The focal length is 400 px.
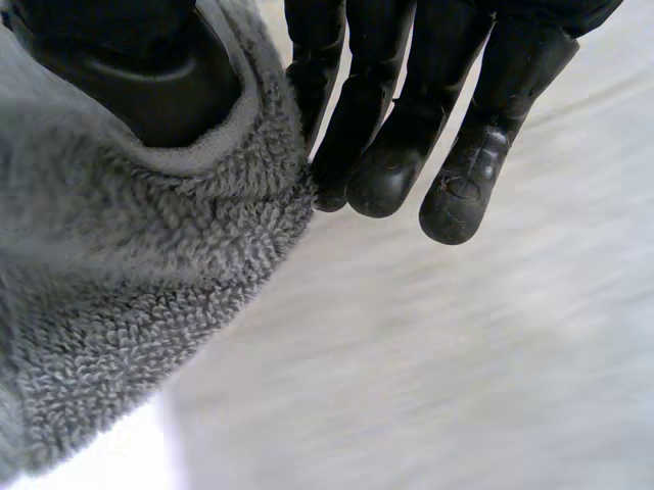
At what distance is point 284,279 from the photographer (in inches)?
24.91

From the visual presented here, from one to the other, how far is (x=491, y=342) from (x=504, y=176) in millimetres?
250

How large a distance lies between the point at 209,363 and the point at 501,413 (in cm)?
42.6

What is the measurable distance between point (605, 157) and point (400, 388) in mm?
455

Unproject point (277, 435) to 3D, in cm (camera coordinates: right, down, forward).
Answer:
(-6.7, 28.1, 58.1)

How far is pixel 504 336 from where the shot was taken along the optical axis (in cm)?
56.1

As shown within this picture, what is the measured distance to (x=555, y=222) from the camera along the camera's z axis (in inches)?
22.96

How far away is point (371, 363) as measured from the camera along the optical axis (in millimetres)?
583

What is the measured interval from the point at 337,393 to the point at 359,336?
8.7 centimetres

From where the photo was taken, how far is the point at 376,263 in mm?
614

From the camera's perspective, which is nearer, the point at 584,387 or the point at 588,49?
the point at 584,387

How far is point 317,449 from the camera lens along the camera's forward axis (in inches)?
22.36

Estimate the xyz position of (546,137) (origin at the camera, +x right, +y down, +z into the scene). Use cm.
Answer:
(34.2, -16.0, 61.3)

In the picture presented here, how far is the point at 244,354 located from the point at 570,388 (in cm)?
45.9

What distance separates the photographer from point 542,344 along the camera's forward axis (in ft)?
1.807

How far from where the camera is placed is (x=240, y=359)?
616 millimetres

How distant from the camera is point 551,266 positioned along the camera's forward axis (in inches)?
22.46

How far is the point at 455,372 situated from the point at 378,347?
0.111 metres

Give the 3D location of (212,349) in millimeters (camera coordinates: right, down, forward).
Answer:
(-173, 168, 626)
